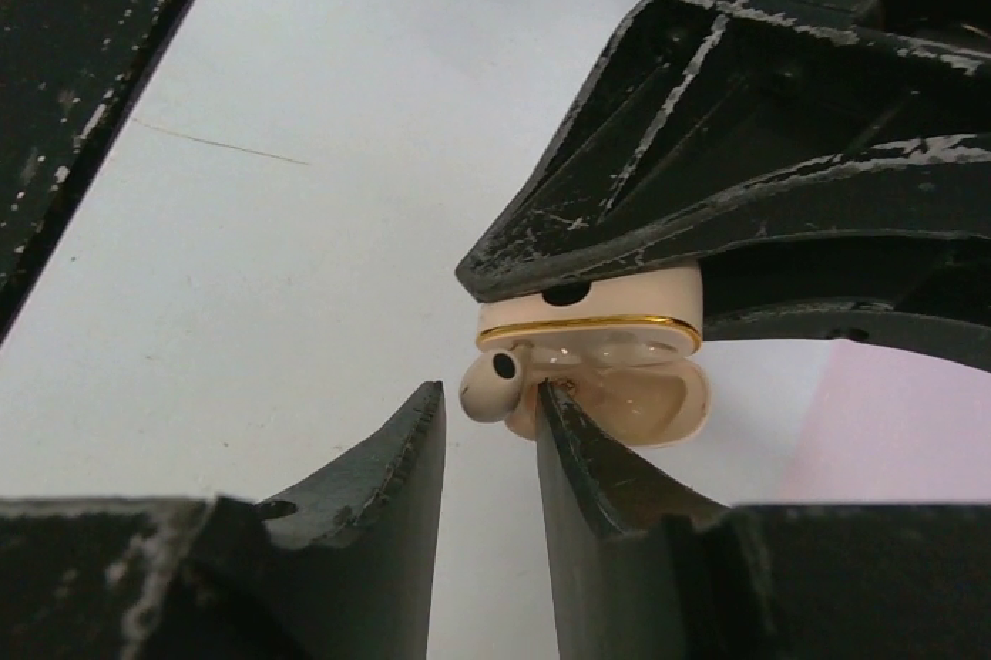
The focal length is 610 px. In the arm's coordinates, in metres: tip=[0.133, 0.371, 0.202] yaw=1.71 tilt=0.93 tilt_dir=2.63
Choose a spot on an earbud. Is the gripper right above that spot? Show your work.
Earbud: at (493, 381)
Where the gripper would land: (490, 391)
Offset right in the image ~ -0.004 m
Offset up in the image ~ 0.005 m
Image right, in the arm's axes = (cos(yaw), sin(yaw)) = (cos(1.71), sin(1.71)) = (-0.139, 0.990)
Image up, in the arm's axes = (-sin(yaw), cos(yaw)) = (-0.990, -0.139)
Move = offset right * image right + offset up * image up = -0.004 * (-0.139, 0.990) + 0.005 * (-0.990, -0.139) = (-0.004, -0.005) m
Target = tip + move = (0.133, 0.371) + (-0.004, -0.005) = (0.129, 0.366) m
Distance to move = sqrt((-0.004)**2 + (-0.005)**2) = 0.006 m
Lined up (within 0.02 m)? 0.006 < 0.02, so yes
